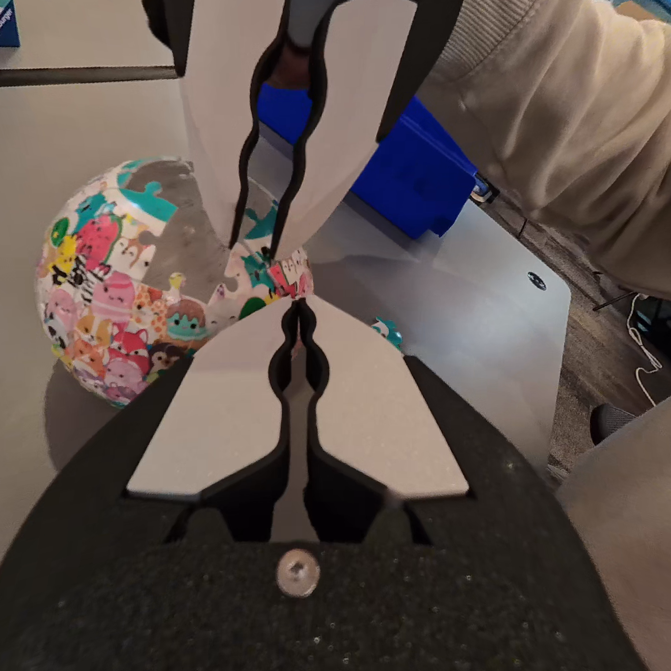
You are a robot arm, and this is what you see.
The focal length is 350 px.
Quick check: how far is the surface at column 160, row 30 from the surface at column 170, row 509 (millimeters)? 161 millimeters
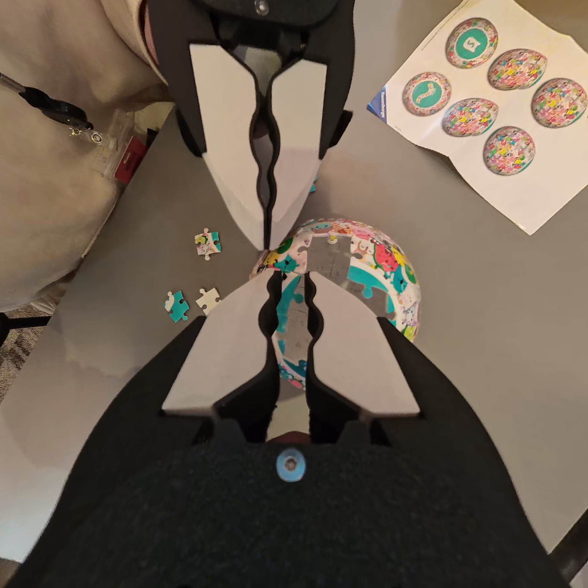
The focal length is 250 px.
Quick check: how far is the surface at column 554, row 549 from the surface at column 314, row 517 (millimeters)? 341 millimeters
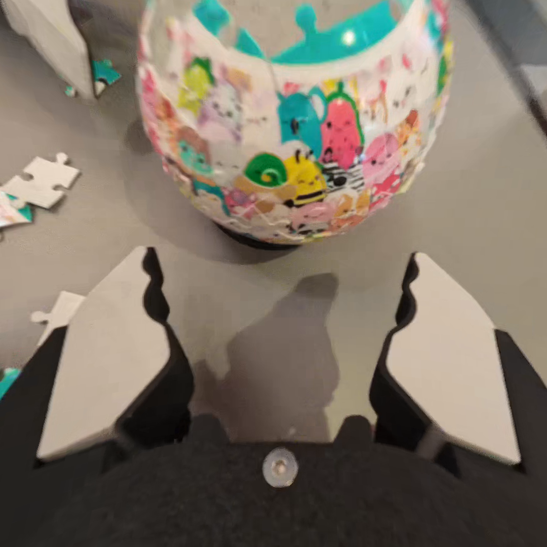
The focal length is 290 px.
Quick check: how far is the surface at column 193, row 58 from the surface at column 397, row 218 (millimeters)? 172 millimeters
